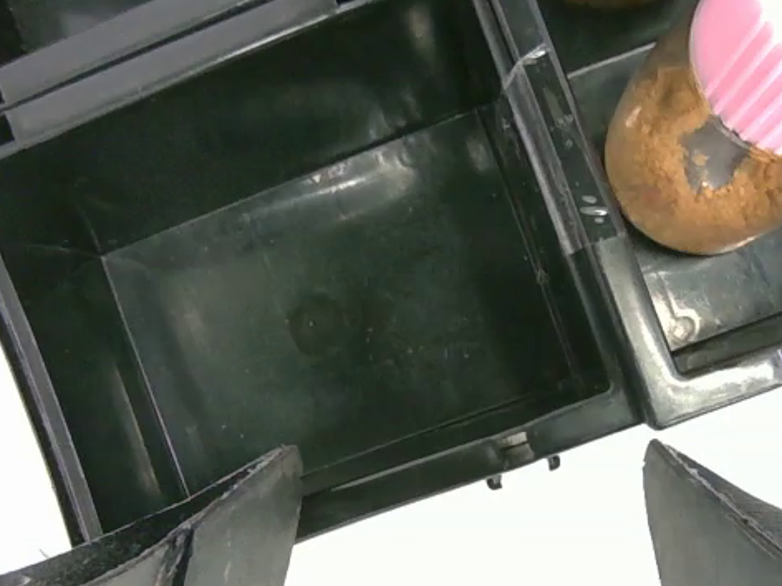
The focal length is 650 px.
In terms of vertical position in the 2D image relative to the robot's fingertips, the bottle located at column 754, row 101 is further up.
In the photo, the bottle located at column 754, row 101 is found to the right of the gripper.
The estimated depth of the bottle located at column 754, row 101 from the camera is 128 millimeters.
